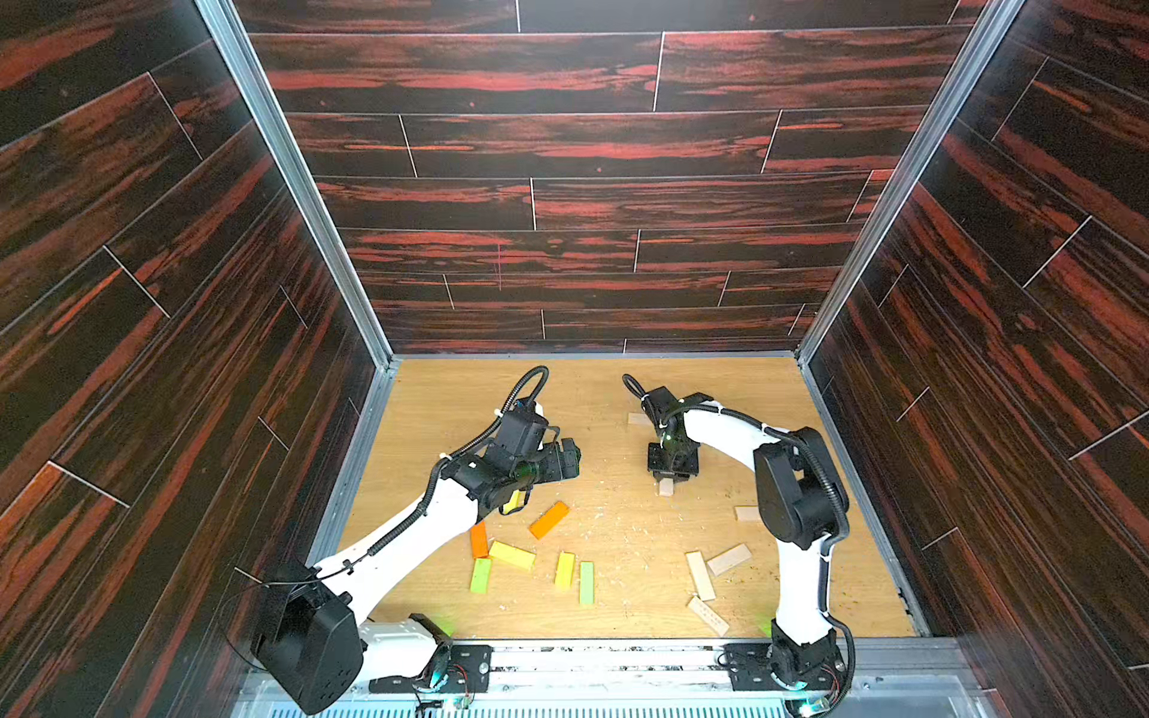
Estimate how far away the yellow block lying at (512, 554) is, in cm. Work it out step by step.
Actual size ≈ 9.4 cm
Endpoints: (490, 547), (534, 562)
Apparent size = √((534 − 490)² + (562 − 547)²) = 46 px
Focal length ≈ 440 px
Depth = focal length × actual size ÷ apparent size = 440 × 9.4 ÷ 46 = 89.9 cm
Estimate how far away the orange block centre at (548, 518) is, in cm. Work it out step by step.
Actual size ≈ 9.1 cm
Endpoints: (532, 532), (565, 503)
Apparent size = √((565 − 532)² + (532 − 503)²) = 44 px
Depth = focal length × actual size ÷ apparent size = 440 × 9.1 ÷ 44 = 91.0 cm
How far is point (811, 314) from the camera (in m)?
1.144
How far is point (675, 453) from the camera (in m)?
0.823
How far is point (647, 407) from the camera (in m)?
0.854
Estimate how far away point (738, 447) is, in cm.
62.1
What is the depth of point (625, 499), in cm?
95.0
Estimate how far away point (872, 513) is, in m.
0.980
